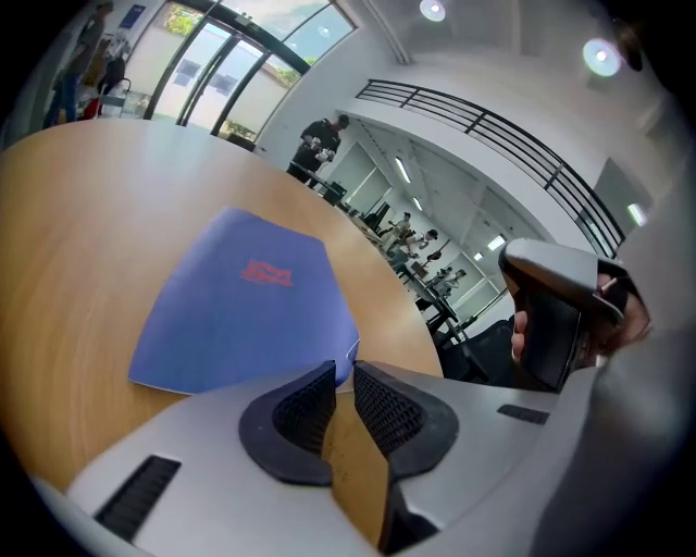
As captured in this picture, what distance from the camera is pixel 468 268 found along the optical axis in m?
5.26

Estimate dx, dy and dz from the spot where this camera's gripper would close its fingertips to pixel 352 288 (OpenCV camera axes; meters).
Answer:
(0.003, -0.041, 0.161)

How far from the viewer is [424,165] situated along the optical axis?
3.18 metres

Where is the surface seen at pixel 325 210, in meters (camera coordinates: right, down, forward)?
(-0.068, -0.237, 0.519)

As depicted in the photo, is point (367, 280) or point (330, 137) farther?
point (330, 137)

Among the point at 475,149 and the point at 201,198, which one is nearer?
the point at 201,198

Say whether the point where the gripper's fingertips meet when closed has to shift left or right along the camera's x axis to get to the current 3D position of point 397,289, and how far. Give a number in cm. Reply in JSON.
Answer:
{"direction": "right", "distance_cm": 12.6}

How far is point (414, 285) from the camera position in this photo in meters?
2.35

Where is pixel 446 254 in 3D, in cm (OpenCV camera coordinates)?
(383.8, -105.6, 566.8)

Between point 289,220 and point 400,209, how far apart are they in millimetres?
7038

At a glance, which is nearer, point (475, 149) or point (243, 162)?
point (243, 162)

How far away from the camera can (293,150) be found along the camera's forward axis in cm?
331.2

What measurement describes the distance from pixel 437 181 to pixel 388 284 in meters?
4.31

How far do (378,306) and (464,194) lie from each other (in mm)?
3895

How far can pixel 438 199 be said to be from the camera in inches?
162.55

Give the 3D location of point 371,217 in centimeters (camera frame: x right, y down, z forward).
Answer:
(103.3, -263.6, 638.9)

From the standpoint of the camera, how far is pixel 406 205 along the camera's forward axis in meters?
6.08

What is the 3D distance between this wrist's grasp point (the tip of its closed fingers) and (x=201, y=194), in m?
0.29

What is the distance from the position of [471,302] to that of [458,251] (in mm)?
1967

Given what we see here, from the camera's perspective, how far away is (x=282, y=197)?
1.176 ft

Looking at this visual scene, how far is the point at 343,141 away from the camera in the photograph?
3.77 metres

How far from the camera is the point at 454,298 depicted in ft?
18.10

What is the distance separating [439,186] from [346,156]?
2815 mm

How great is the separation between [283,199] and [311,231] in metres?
0.12

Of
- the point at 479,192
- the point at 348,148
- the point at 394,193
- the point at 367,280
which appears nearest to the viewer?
the point at 367,280

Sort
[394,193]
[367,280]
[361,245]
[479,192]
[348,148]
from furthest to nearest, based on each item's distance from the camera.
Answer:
[394,193]
[348,148]
[479,192]
[361,245]
[367,280]

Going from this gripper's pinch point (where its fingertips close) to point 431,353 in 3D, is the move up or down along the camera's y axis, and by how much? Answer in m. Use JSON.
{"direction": "down", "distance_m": 0.089}
